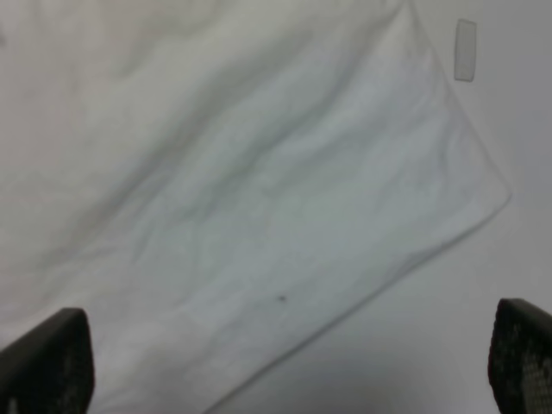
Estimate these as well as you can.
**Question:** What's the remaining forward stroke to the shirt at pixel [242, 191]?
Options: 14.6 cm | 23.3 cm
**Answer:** 14.6 cm

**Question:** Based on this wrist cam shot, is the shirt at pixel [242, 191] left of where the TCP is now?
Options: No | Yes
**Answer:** Yes

